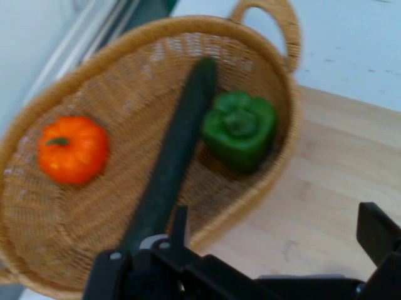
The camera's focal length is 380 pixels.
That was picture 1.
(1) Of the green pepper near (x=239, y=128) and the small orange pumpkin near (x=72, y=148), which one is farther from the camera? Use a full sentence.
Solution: Of the small orange pumpkin near (x=72, y=148) and the green pepper near (x=239, y=128), the camera is farther from the small orange pumpkin.
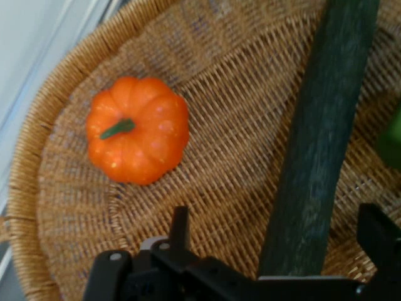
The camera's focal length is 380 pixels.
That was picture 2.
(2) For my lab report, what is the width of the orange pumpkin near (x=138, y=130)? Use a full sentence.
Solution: To fit around the orange pumpkin near (x=138, y=130), the fingers should spread 7.4 cm.
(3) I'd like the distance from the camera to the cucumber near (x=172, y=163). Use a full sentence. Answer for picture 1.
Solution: The cucumber near (x=172, y=163) lies at roughly 39.9 cm from the camera.
